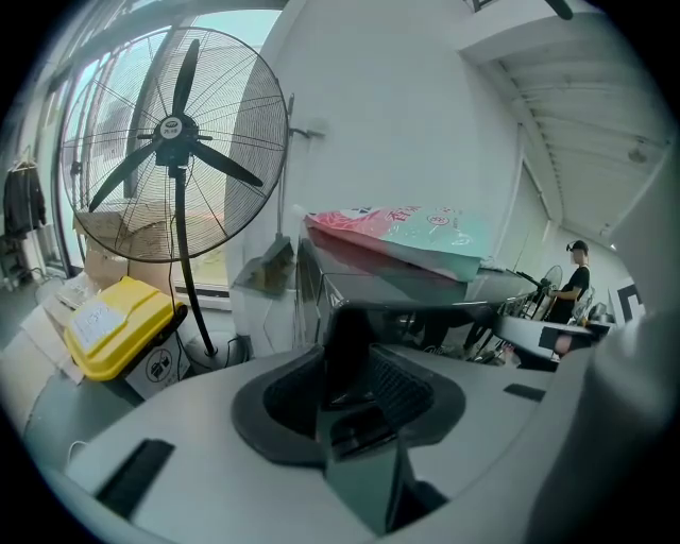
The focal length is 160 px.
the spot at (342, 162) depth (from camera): 0.67 m
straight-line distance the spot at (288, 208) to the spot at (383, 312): 0.72 m
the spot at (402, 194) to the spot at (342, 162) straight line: 0.37 m
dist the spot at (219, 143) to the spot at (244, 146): 0.15 m
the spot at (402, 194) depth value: 0.81 m
